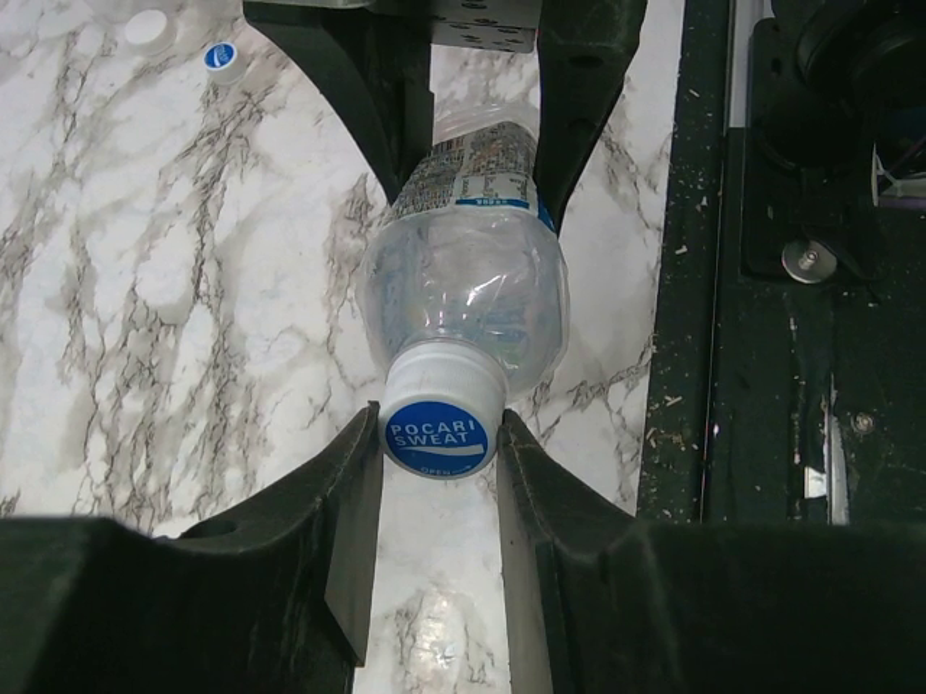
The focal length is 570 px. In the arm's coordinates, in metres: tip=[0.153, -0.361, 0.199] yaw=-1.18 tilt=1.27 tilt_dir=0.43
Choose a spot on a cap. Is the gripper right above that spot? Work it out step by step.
Cap: pixel (444, 393)
Where the gripper would land: (442, 425)
Gap right in the picture ≈ 0.004 m
Gap up in the picture ≈ 0.001 m
Picture right, in the arm's axes = (cos(yaw), sin(yaw)) = (cos(-1.18), sin(-1.18)) = (0.381, -0.925)
Picture up, in the arm's axes = (-sin(yaw), cos(yaw)) = (0.925, 0.381)
Move = gap right × picture right + gap up × picture up = 0.004 × (0.381, -0.925) + 0.001 × (0.925, 0.381) = (0.002, -0.003) m
Target = tip + move = (0.153, -0.361) + (0.002, -0.003) = (0.155, -0.364) m
Length of the move = √(0.002² + (-0.003)²) = 0.004 m
Lined up (within 0.02 m)? 0.004 < 0.02, so yes
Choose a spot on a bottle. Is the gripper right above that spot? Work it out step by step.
Bottle: pixel (460, 292)
Where the gripper would land: (442, 425)
Gap right in the picture ≈ 0.006 m
Gap up in the picture ≈ 0.032 m
Picture right, in the arm's axes = (cos(yaw), sin(yaw)) = (cos(-1.18), sin(-1.18)) = (0.381, -0.925)
Picture up, in the arm's axes = (-sin(yaw), cos(yaw)) = (0.925, 0.381)
Move = gap right × picture right + gap up × picture up = 0.006 × (0.381, -0.925) + 0.032 × (0.925, 0.381) = (0.032, 0.007) m
Target = tip + move = (0.153, -0.361) + (0.032, 0.007) = (0.185, -0.354) m
Length of the move = √(0.032² + 0.007²) = 0.033 m
Lined up (within 0.02 m)? 0.033 ≥ 0.02, so no
